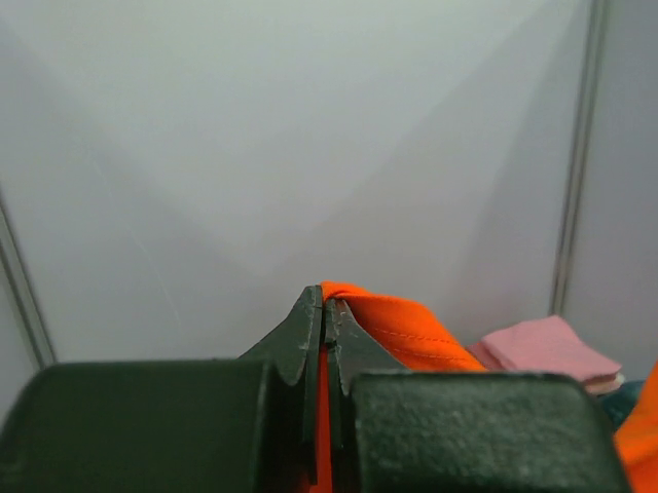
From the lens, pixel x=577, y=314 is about 40 inches away.
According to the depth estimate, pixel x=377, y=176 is 32 inches from the camera.
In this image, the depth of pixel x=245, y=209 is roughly 29 inches.
